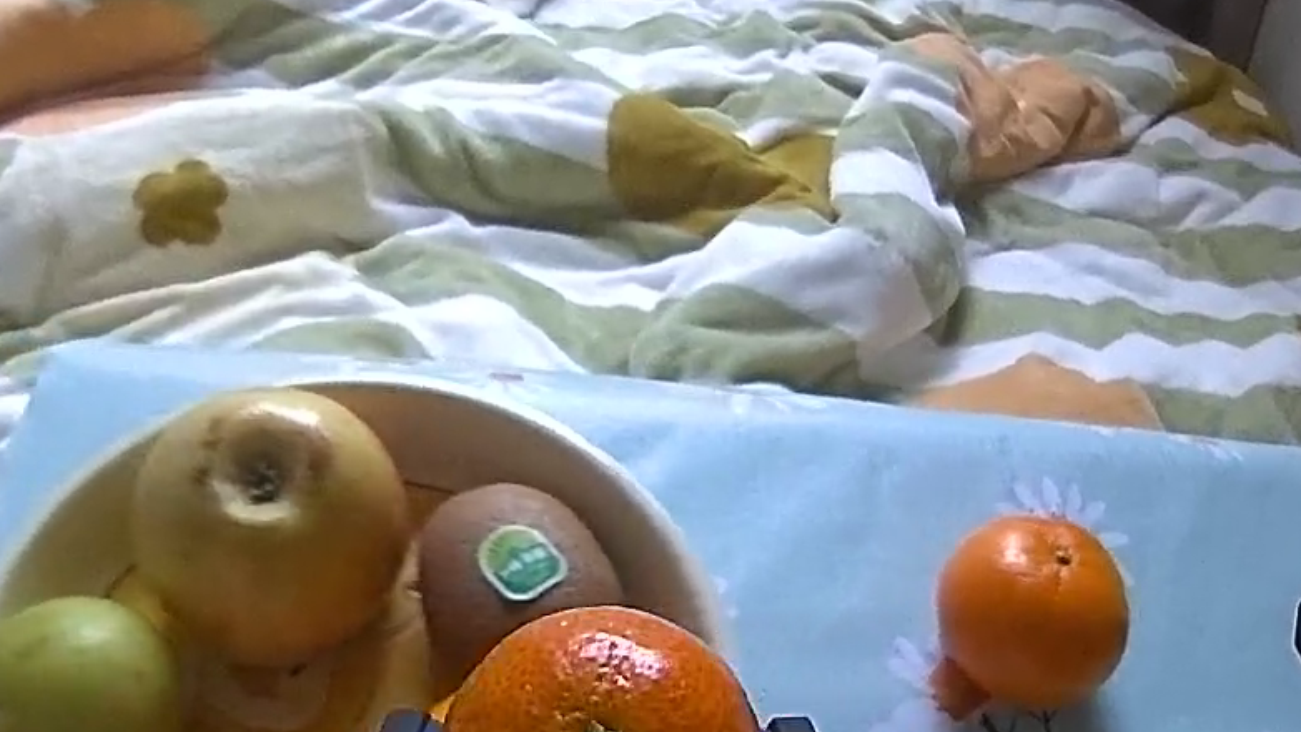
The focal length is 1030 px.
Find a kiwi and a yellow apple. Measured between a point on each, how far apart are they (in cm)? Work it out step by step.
Kiwi: at (519, 571), depth ~ 24.7 cm
Yellow apple: at (273, 521), depth ~ 22.8 cm
Difference in the image plane ~ 5.7 cm
Depth difference = 24.7 - 22.8 = 1.9 cm
Distance = sqrt(difference in the image plane**2 + depth difference**2) = sqrt(5.7**2 + 1.9**2) = 6.0 cm
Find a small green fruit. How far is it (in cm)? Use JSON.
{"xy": [82, 696], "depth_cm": 20.6}
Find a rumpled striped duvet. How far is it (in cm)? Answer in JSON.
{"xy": [361, 130], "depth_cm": 66.7}
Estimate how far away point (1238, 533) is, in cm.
33.5
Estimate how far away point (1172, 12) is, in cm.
122.2
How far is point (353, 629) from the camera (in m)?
0.255
